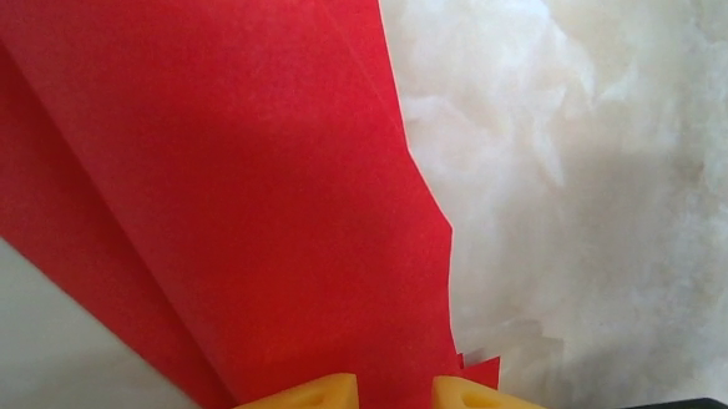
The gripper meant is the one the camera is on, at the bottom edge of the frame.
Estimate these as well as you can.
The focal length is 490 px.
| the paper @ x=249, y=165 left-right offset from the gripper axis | 2.3 cm left |
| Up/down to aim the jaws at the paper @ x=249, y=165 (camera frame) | Up |
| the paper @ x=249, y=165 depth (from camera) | 7.6 cm |
